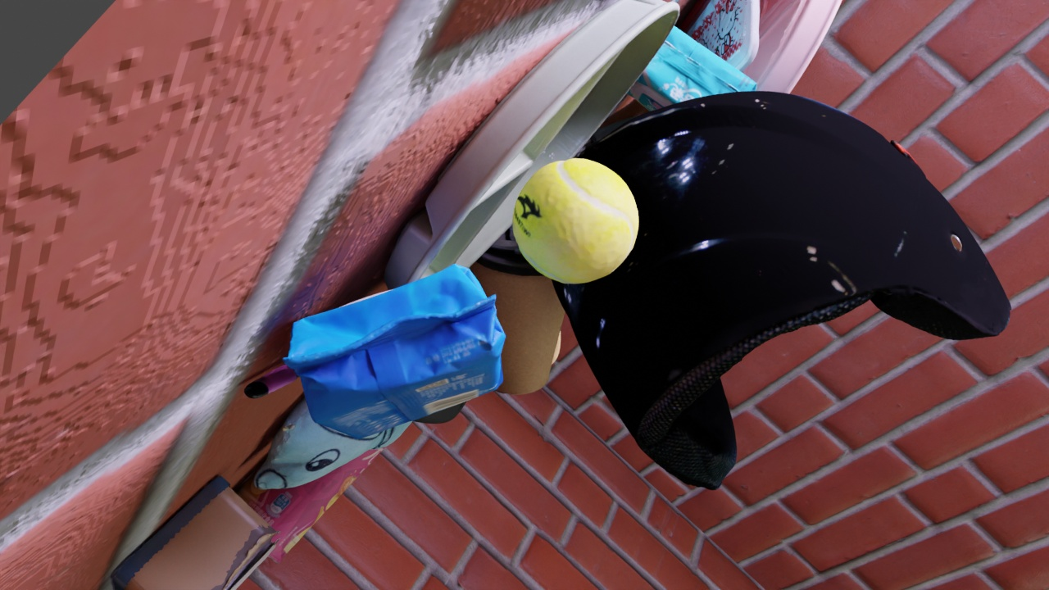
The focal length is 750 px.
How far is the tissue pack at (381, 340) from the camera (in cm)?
37.4
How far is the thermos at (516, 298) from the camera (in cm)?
59.3
